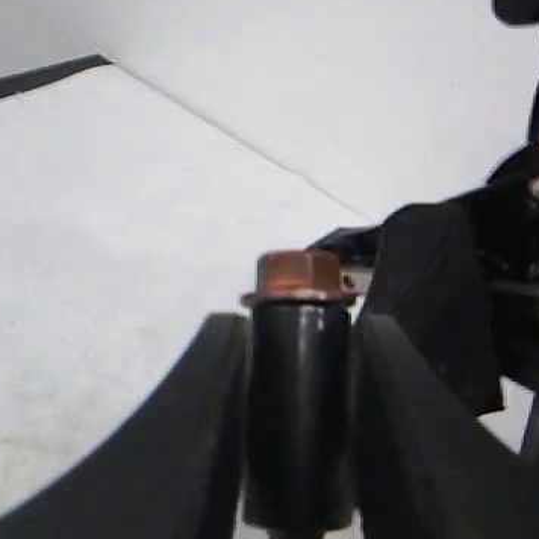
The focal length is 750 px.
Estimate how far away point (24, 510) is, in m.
0.066
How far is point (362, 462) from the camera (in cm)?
10.5
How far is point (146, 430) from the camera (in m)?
0.081
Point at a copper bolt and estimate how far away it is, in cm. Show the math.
Position in the image: (300, 276)
Endpoints: (256, 277), (342, 277)
Size in the image = 342 - 256 = 86 px
True size ≈ 1.4 cm
Depth = focal length · true size / size in the image = 750 · 1.4 / 86 = 12.2 cm
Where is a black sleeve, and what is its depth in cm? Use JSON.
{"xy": [297, 427], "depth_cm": 10.9}
